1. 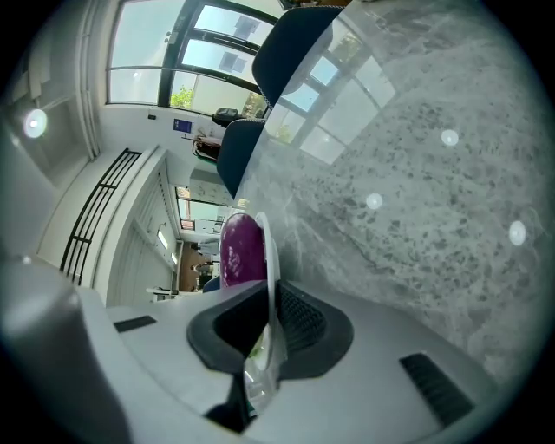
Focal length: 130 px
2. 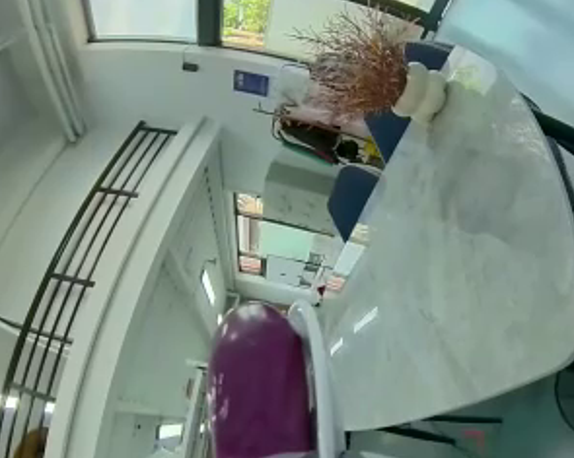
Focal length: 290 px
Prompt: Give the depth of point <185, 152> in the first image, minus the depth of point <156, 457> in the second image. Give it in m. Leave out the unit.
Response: 0.68

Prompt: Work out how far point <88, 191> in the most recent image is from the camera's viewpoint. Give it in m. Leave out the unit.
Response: 3.84

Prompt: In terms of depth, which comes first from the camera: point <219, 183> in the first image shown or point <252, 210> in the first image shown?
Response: point <252, 210> in the first image shown

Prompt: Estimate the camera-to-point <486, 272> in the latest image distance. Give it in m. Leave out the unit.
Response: 0.27

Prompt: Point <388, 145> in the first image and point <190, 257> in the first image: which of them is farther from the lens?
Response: point <190, 257> in the first image

